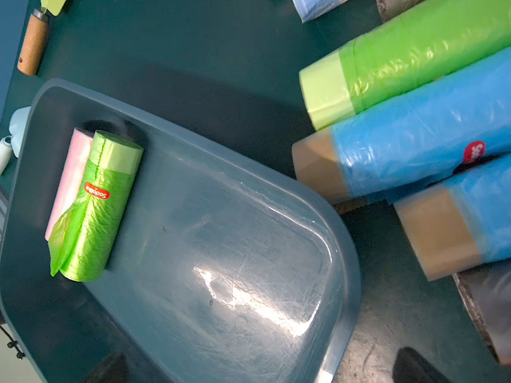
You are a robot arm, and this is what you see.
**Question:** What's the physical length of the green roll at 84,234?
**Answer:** ~14.9 cm.

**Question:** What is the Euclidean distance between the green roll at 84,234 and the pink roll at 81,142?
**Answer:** ~9.3 cm.

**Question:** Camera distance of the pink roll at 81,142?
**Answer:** ~29.1 cm.

